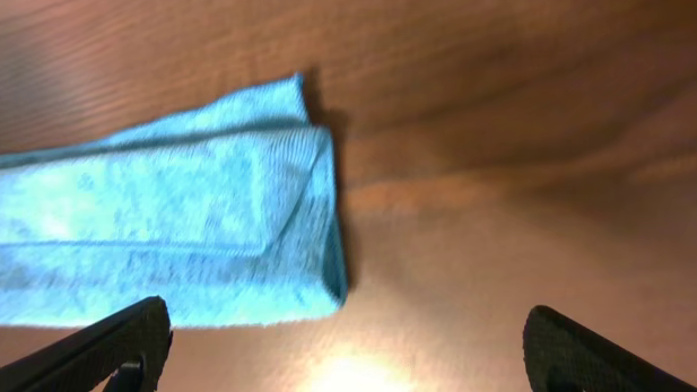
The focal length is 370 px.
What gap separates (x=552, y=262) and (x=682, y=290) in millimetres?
46

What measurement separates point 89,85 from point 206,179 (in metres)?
0.140

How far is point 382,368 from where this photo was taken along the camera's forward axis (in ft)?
0.587

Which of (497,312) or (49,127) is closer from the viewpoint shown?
(497,312)

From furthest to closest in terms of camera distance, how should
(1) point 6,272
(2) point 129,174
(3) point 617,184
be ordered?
(1) point 6,272 > (2) point 129,174 > (3) point 617,184

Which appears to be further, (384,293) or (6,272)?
(6,272)

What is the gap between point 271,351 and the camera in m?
0.197

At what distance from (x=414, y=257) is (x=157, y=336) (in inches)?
4.64

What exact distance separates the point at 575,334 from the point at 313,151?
0.127m

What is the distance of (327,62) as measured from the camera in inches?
7.74

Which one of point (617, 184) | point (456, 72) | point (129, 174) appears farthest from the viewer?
point (129, 174)

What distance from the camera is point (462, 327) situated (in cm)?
16.9

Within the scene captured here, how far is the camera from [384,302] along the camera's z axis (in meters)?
0.180

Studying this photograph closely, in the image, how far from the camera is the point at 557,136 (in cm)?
16.1

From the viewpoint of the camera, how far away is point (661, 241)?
0.147 metres

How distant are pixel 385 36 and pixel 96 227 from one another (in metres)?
0.207

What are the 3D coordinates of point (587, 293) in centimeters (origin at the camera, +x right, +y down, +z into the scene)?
(10.1, 4.1, 15.4)

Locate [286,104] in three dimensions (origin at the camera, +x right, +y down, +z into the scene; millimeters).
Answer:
(-33, -49, 194)

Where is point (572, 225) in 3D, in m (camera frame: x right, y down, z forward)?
(0.096, 0.013, 0.157)

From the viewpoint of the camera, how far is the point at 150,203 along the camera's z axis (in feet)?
0.683

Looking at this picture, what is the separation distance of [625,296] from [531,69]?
0.104 meters

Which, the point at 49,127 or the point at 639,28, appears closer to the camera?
the point at 639,28

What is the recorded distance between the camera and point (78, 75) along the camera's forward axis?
25.5 centimetres
